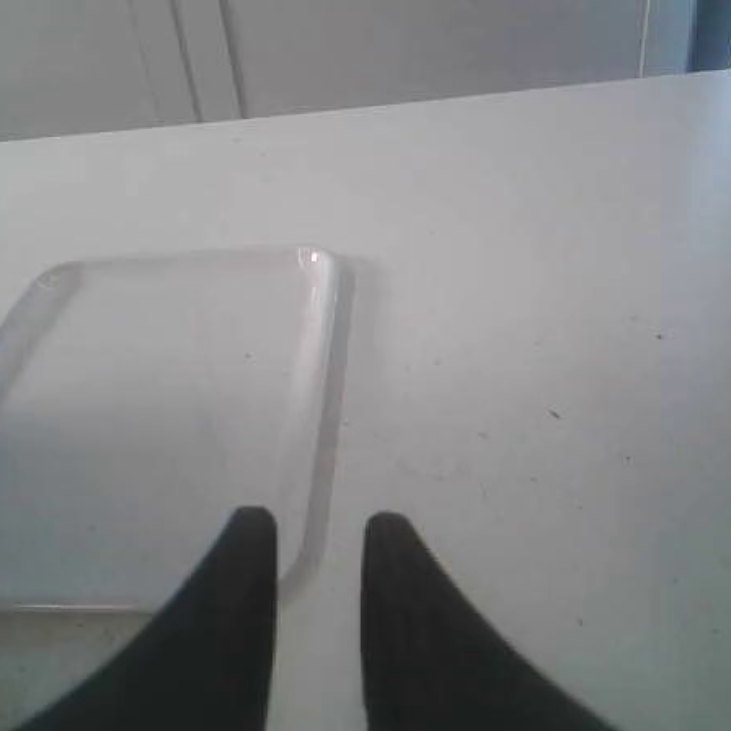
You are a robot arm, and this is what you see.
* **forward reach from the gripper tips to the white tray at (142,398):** 27.4 centimeters.
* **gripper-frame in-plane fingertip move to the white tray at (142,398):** 8.6 centimeters to the left, 9.0 centimeters down.
